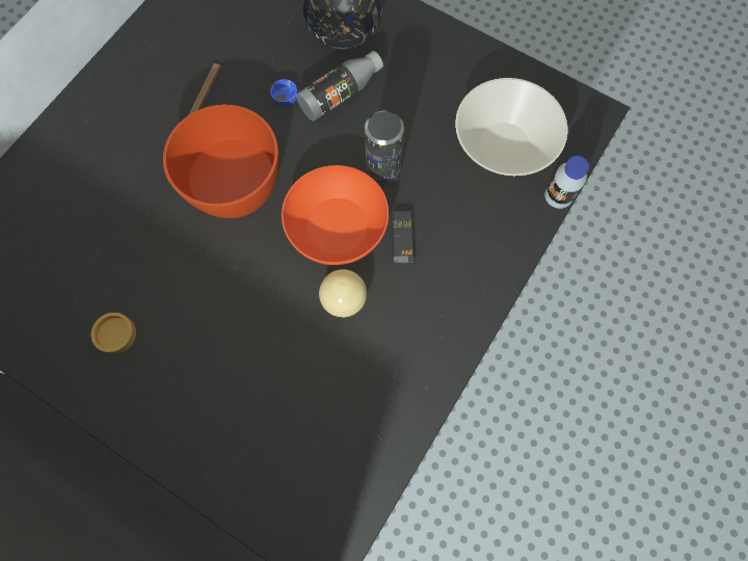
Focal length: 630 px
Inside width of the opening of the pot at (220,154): 155 mm
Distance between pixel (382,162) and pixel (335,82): 176 mm
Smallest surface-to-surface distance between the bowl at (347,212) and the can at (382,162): 12 mm
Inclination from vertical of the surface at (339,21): 90 deg
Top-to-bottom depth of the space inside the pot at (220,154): 70 mm
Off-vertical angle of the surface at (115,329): 90 deg
